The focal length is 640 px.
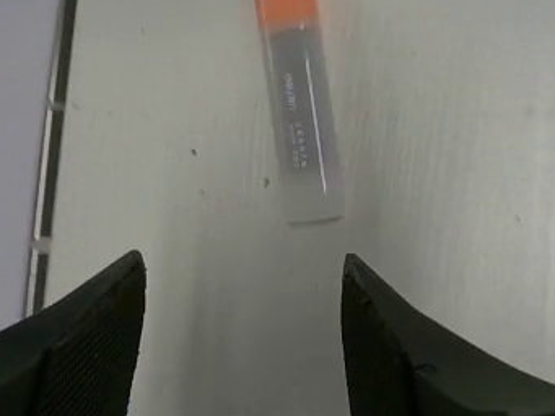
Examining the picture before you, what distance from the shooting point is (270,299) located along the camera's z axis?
0.254 m

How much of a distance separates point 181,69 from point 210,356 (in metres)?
0.121

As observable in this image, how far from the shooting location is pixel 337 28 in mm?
249

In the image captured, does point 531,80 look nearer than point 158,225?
Yes

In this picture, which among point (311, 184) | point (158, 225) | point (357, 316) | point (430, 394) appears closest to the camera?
point (430, 394)

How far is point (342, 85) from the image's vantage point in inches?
9.77

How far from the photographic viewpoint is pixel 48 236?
0.289m

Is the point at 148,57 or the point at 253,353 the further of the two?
the point at 148,57

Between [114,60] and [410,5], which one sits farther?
[114,60]

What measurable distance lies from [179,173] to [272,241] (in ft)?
0.164

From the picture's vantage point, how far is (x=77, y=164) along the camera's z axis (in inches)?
11.24

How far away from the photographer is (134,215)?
0.903ft

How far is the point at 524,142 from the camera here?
0.743ft

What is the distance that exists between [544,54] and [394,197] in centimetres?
7.3

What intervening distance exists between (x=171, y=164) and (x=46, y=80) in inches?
3.00

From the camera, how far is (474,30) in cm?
23.3

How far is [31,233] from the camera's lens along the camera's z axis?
0.951ft

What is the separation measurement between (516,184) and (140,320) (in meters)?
0.146

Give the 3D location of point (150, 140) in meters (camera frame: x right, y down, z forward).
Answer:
(-0.055, -0.029, 0.274)

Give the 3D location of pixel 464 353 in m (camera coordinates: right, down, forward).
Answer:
(0.027, 0.021, 0.091)

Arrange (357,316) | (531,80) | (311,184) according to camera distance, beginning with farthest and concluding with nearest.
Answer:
(311,184), (531,80), (357,316)

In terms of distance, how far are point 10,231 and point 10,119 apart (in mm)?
53

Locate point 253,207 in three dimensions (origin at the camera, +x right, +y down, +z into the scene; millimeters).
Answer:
(-10, 0, 258)
